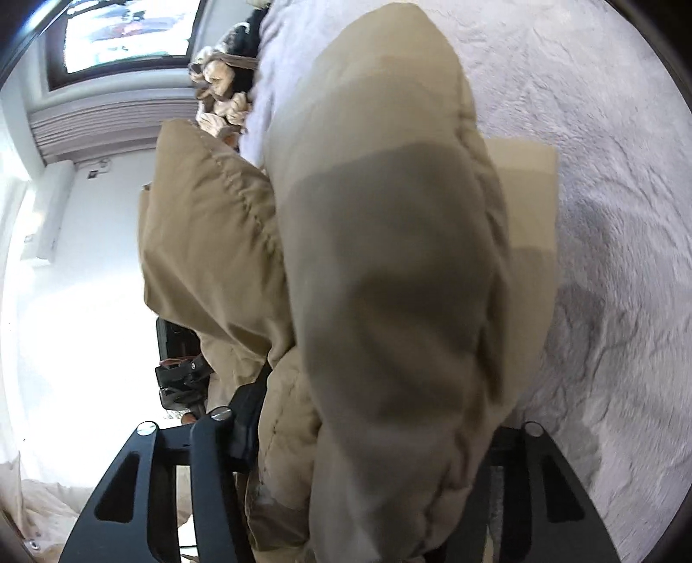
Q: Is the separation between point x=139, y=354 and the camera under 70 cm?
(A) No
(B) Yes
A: (A) No
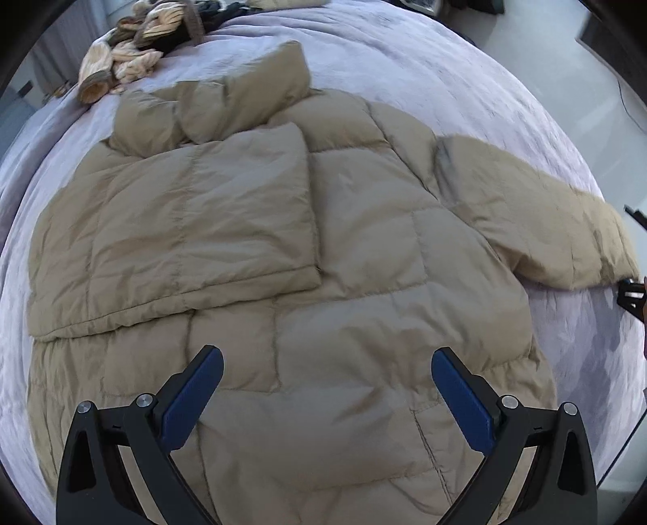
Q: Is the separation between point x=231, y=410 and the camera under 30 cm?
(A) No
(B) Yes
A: (B) Yes
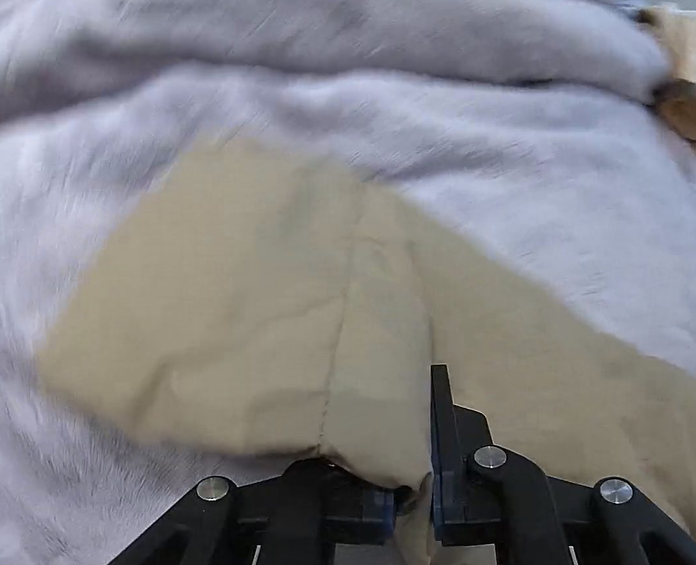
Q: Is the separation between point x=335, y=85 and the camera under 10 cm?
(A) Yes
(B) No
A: (B) No
